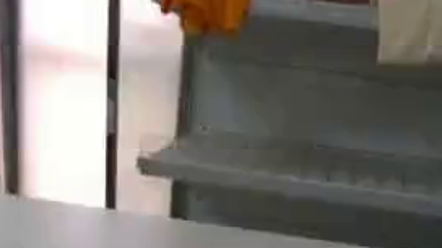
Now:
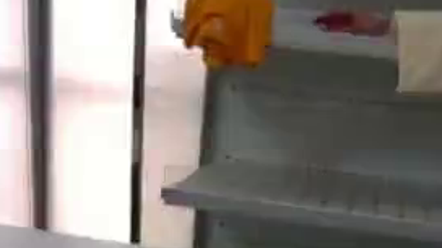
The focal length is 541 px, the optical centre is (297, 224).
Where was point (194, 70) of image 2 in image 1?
[170, 39]
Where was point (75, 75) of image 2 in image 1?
[47, 42]
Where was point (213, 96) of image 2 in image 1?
[190, 64]
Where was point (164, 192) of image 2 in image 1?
[141, 162]
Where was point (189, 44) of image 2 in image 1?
[165, 9]
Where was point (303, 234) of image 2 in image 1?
[281, 206]
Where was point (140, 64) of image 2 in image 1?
[115, 33]
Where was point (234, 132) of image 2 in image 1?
[212, 102]
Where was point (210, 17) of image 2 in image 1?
out of view
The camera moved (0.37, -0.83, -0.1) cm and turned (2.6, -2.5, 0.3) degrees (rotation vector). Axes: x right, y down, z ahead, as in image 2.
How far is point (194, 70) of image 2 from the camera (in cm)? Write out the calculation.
In image 1: (170, 39)
Lens distortion: small
Corrected for the turn = (170, 39) rotated by (-2.6, 2.5, -0.3) degrees = (195, 68)
Disparity in y = 68 - 70 = -2 px, too small to triangulate
Depth by eye ≈ 171.4 cm
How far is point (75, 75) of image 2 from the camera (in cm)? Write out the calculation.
In image 1: (47, 42)
Lens distortion: small
Corrected for the turn = (47, 42) rotated by (-2.6, 2.5, -0.3) degrees = (77, 73)
Disparity in x = 77 - 75 = 2 px, too small to triangulate
Depth by eye ≈ 181.0 cm
